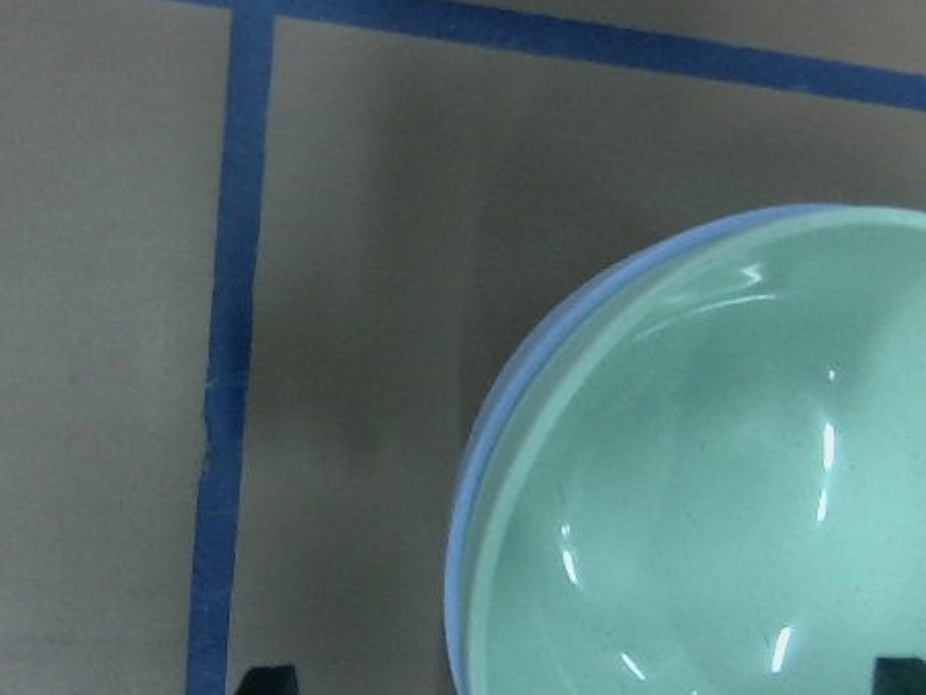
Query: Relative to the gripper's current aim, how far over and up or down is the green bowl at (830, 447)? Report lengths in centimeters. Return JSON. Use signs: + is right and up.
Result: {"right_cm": 7.5, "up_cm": 1.8}
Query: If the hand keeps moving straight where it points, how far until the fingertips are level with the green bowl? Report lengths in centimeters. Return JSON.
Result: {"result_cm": 10.2}
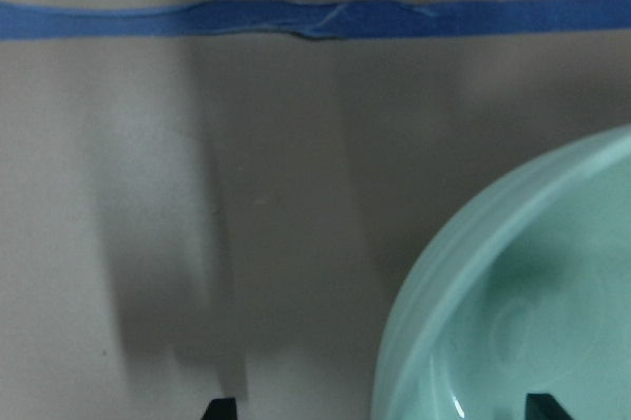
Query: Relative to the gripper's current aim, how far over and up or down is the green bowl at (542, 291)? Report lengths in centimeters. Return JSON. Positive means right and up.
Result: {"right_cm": 5.5, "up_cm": 3.8}
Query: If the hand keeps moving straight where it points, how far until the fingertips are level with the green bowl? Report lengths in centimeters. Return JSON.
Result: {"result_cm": 0.7}
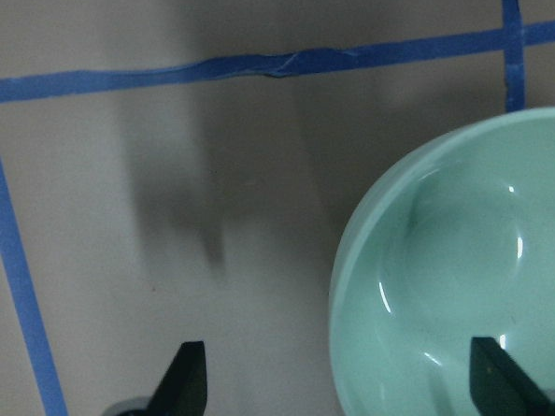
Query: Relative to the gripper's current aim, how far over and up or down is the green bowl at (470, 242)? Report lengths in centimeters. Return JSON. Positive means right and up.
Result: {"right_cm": 6.9, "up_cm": 2.8}
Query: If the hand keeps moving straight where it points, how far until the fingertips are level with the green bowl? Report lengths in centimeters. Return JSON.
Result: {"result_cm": 5.5}
